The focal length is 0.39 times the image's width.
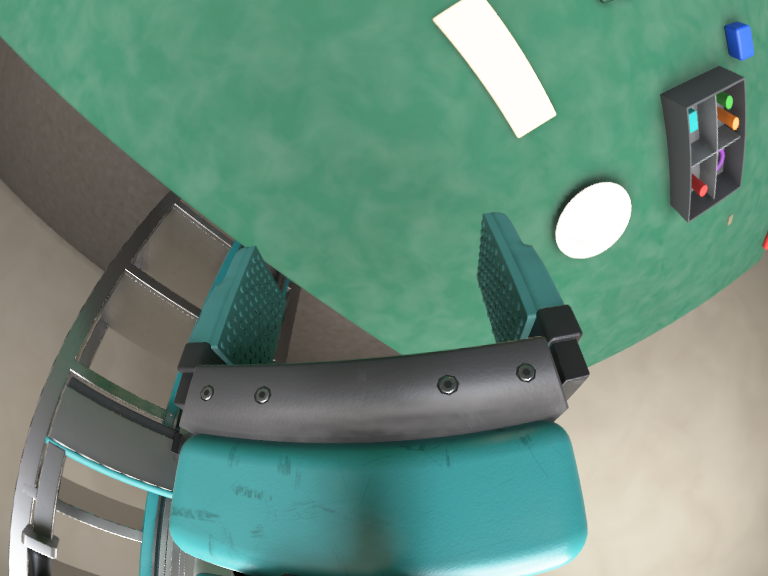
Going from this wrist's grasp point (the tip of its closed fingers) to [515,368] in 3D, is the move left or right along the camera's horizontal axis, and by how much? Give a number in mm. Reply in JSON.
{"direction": "right", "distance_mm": 34}

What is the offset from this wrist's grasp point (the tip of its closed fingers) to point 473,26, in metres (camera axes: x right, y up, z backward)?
(0.078, 0.202, -0.042)

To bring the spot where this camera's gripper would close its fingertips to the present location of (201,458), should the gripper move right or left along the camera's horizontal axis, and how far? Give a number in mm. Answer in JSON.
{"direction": "left", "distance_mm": 37}

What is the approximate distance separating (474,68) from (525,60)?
49mm

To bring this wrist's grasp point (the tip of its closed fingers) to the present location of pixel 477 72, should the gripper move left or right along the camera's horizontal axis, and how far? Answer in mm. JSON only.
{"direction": "right", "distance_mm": 86}

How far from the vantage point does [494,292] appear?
11.1cm

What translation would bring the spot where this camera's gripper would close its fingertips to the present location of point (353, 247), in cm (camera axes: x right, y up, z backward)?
(-3.1, 3.7, -22.5)

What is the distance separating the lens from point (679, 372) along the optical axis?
116.3 cm

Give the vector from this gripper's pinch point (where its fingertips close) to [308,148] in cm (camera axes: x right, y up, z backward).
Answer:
(-6.7, 12.2, -13.1)

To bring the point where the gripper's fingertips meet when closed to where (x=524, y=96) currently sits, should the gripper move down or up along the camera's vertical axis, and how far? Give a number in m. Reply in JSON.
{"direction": "up", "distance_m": 0.163}

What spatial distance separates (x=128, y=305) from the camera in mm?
585

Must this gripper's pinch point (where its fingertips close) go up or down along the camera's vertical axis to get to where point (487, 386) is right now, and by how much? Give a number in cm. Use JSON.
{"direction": "down", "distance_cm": 3.3}

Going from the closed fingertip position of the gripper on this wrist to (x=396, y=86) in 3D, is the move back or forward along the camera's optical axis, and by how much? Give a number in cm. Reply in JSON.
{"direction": "forward", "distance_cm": 9.0}

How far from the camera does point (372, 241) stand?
0.350 meters

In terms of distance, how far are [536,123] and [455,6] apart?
0.438 ft

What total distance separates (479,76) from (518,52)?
0.044 metres

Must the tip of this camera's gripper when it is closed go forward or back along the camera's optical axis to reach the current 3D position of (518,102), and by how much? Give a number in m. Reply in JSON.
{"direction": "forward", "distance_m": 0.090}

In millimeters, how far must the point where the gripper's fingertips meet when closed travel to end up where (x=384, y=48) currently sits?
197

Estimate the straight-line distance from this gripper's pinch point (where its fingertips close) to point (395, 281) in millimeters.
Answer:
270

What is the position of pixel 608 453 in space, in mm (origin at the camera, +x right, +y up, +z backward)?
(1343, -990, -1255)
